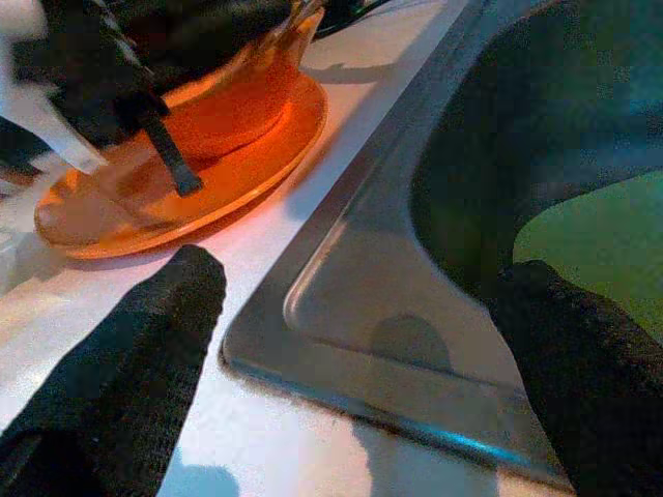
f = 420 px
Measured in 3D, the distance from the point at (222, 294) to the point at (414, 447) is 7 cm.
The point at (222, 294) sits 10 cm from the camera.
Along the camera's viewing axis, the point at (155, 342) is 7 cm out.
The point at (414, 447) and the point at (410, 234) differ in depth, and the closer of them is the point at (414, 447).
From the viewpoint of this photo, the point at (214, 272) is 10 cm away.
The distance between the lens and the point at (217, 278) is 10 cm.
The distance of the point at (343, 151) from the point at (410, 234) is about 10 cm.
